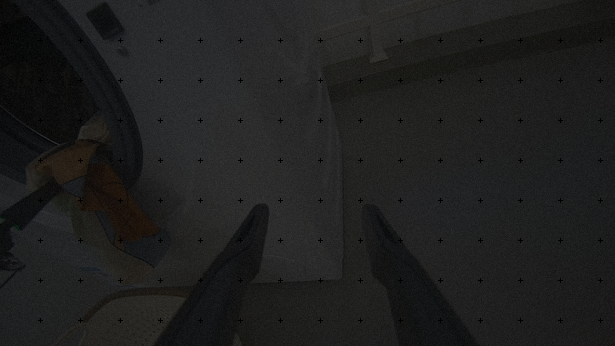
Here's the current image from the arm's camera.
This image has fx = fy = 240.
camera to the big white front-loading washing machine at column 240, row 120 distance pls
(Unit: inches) 7.7 inches
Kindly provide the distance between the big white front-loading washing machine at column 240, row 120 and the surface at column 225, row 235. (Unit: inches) 7.7 inches
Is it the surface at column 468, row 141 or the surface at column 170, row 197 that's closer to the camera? the surface at column 170, row 197
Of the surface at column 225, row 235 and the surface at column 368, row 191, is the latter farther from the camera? yes
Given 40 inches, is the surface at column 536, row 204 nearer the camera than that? yes
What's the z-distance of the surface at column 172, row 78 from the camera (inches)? 7.0 inches
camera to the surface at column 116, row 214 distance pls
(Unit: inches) 11.3 inches
